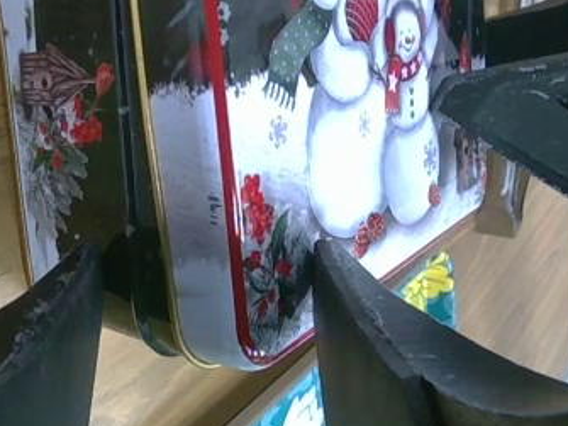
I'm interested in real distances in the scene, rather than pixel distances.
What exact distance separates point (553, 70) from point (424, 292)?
0.640 ft

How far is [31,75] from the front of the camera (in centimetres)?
14.9

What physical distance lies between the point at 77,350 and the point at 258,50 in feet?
0.235

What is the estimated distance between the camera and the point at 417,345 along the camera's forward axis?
0.091 metres

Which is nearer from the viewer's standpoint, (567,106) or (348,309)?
(348,309)

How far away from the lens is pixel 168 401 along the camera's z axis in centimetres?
21.9

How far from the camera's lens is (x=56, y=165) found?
15.2cm

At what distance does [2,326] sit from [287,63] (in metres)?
0.087

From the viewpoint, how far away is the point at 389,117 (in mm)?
198

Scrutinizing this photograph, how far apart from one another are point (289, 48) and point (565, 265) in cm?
61.5

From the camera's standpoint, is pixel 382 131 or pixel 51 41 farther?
pixel 382 131

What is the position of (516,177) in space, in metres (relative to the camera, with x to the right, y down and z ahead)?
(0.149, -0.023, 0.443)

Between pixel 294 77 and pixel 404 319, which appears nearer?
pixel 404 319

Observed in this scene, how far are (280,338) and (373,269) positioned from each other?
0.049 meters

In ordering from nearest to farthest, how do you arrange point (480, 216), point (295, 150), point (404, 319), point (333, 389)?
point (404, 319), point (333, 389), point (295, 150), point (480, 216)

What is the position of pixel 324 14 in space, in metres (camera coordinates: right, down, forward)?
(0.010, -0.049, 0.163)

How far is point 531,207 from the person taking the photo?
577 mm

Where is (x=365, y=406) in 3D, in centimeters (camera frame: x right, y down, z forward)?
(1.3, 3.0, 10.7)

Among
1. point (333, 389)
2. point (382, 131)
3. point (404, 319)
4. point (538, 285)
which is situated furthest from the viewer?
point (538, 285)

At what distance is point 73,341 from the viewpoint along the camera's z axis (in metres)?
0.115

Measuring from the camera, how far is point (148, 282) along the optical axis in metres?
0.143

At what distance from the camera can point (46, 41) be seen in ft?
0.474

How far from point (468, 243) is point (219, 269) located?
1.124 feet
